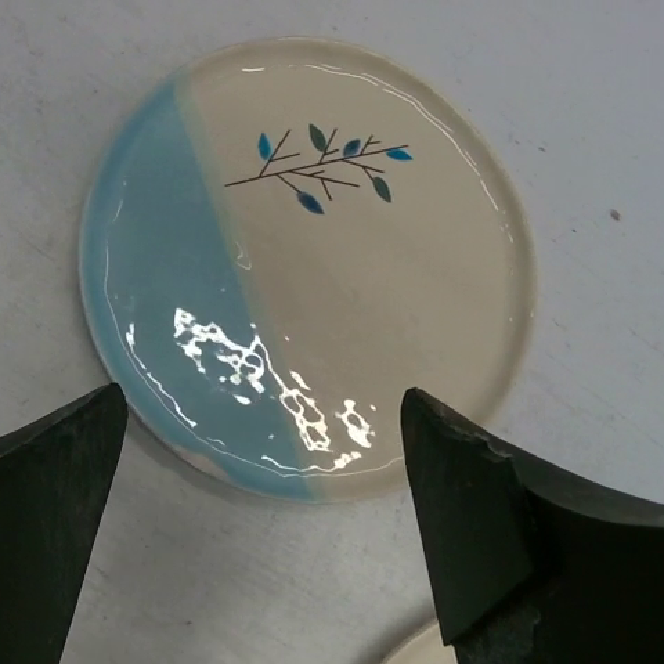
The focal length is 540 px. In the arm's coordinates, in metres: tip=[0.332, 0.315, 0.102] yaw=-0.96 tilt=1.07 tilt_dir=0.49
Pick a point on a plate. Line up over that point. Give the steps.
Plate: at (306, 249)
Going straight down, the gripper lands at: (225, 409)
Offset right in the picture ≈ 0.034 m
Offset up in the picture ≈ 0.071 m
Picture right, in the arm's axes = (cos(yaw), sin(yaw)) = (cos(-0.96), sin(-0.96)) = (0.574, -0.819)
Picture up, in the arm's axes = (-sin(yaw), cos(yaw)) = (0.819, 0.574)
Move = offset right × picture right + offset up × picture up = 0.034 × (0.574, -0.819) + 0.071 × (0.819, 0.574) = (0.078, 0.013) m
New position = tip + move = (0.332, 0.315) + (0.078, 0.013) = (0.410, 0.328) m
Distance to move = √(0.078² + 0.013²) = 0.079 m
Lined up to begin with (within 0.02 m)? 0.079 ≥ 0.02, so no
